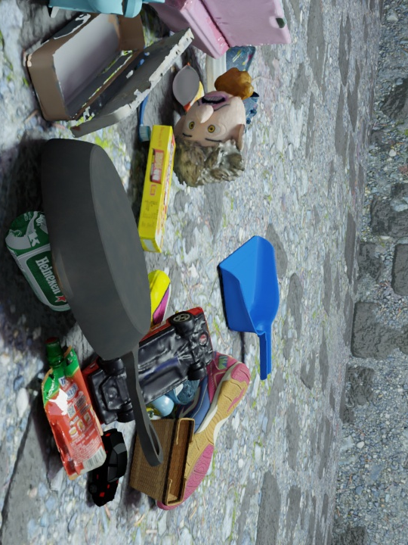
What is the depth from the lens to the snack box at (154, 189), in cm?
90.4
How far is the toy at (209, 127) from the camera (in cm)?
95.2
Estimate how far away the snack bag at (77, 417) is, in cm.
74.0
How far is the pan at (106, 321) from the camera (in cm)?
70.9
